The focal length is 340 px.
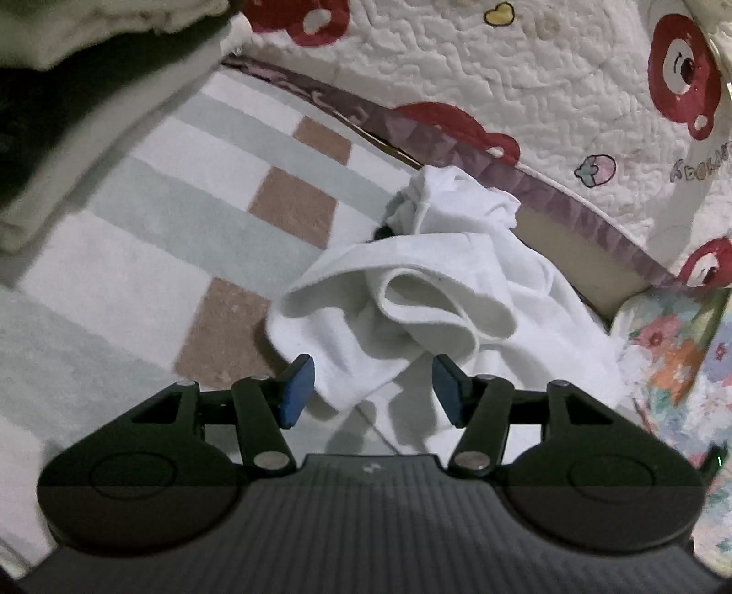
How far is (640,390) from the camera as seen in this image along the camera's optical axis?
1.808 feet

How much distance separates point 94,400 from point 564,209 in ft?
1.90

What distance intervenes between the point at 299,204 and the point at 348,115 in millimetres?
244

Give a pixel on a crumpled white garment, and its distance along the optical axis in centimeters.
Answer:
(426, 293), 17.1 centimeters

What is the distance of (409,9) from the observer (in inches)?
12.96

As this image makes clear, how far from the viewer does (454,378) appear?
0.12m

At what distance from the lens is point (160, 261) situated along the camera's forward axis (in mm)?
160

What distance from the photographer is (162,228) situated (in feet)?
0.56

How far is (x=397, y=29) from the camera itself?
343 millimetres

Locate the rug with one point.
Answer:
(151, 238)

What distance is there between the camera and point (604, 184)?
1.375ft

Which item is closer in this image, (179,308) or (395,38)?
(179,308)

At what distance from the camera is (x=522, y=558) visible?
0.04m

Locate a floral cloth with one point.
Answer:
(677, 347)

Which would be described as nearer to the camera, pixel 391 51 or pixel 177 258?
pixel 177 258

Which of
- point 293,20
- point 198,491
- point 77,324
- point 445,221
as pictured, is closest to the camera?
point 198,491

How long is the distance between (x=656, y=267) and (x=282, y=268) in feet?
2.03

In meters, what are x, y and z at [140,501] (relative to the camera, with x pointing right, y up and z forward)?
(-0.041, -0.037, 0.043)

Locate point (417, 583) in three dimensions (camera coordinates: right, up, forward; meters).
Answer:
(0.007, -0.040, 0.034)

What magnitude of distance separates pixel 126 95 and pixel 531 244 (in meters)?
0.56
